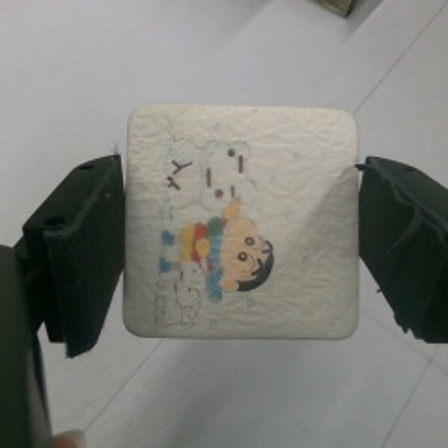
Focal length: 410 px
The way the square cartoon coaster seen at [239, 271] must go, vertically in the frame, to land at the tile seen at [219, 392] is down.
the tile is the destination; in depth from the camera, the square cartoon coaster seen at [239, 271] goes farther
